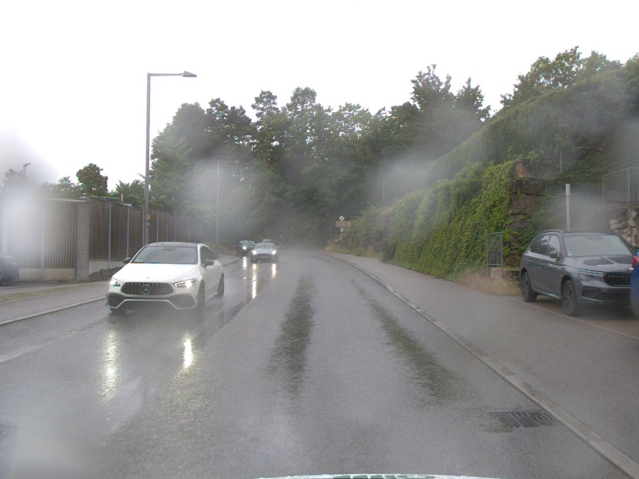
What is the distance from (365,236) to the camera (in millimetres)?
53029

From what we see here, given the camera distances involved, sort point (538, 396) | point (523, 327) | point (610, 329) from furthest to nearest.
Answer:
1. point (523, 327)
2. point (610, 329)
3. point (538, 396)

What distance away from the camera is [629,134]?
1783 centimetres

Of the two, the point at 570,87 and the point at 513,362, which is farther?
the point at 570,87

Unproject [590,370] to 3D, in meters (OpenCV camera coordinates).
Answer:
(3.04, 1.40, 7.11)

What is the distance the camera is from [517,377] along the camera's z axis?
22.7ft

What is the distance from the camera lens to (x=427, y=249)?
27.0 m

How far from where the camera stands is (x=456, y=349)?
357 inches

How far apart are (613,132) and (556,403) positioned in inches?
570

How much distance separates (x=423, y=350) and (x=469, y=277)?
11012 millimetres

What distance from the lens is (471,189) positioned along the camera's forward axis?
2168 centimetres

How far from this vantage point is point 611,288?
10.9 meters

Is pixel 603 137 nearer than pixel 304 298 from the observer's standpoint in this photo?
No

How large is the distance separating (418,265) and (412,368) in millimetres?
20478

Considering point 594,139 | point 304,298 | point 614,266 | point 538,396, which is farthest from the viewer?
point 594,139

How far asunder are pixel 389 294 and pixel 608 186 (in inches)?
272

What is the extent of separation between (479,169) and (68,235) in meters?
15.9

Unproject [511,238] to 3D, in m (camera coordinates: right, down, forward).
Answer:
(5.57, -0.02, 18.48)

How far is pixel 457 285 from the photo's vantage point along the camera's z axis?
1891 centimetres

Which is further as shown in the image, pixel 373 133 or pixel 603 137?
pixel 373 133

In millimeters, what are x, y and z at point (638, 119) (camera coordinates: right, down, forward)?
(8987, -3236, 17744)

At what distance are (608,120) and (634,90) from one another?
1.00m

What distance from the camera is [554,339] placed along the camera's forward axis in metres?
9.11
